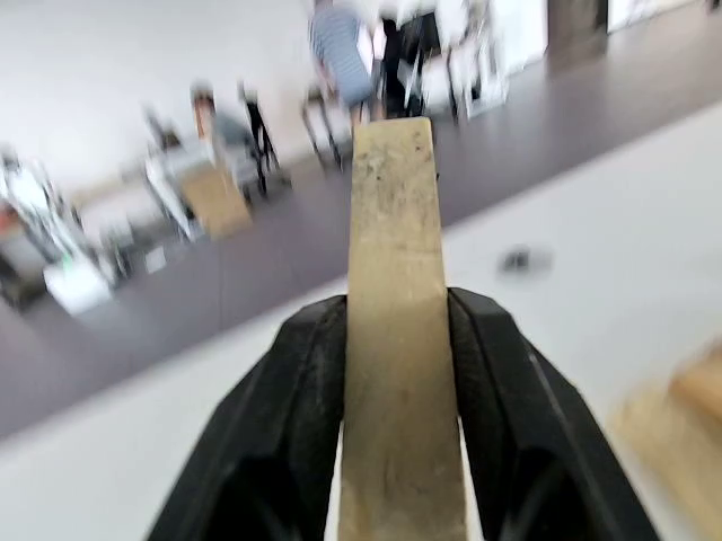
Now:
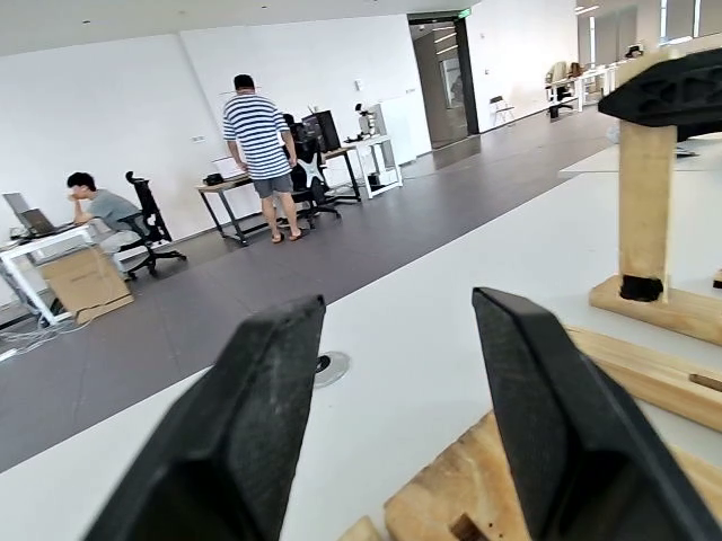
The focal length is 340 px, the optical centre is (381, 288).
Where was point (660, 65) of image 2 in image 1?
out of view
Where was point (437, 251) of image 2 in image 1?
[619, 158]
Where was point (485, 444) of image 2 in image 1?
out of view
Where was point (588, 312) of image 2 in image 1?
out of view
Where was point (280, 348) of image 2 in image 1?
on the gripper
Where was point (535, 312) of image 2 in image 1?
on the gripper
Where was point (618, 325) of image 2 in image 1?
out of view
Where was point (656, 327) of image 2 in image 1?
out of view
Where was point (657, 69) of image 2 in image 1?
out of view
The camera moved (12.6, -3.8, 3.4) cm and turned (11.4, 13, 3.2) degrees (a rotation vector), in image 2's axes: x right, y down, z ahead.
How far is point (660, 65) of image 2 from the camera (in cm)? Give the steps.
In image 1: out of view, so can't triangulate
Depth by eye ≈ 21.1 cm
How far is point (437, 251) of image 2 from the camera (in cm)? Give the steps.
In image 1: (619, 158)
Lens distortion: small
Without the rotation = (619, 158) rotated by (-11.4, -13, -3.2) degrees = (505, 232)
Parallax in x = 505 - 437 = 68 px
Pixels from centre = 505 - 381 = 124 px
Depth = (focal length × move right - pixels from centre × move ahead) / parallax = (340 × 12.6 - 124 × 3.4) / 68 = (4284 - 421.6) / 68 = 3862.4 / 68 = 56.8 cm
